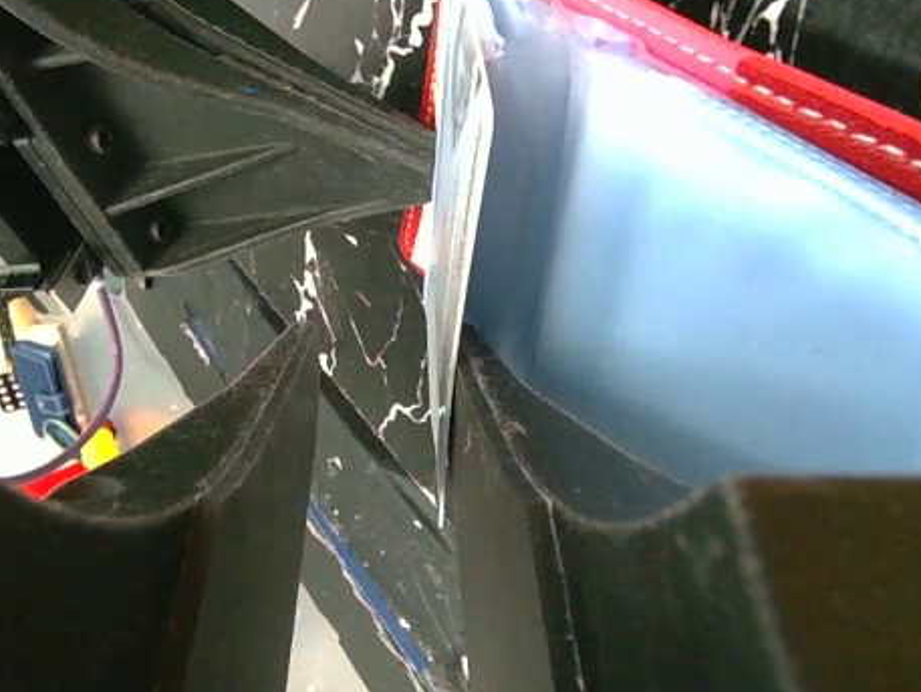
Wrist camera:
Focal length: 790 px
Operator: Is the fingertip distance to the card holder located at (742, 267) shorter than 10 cm?
Robot: Yes
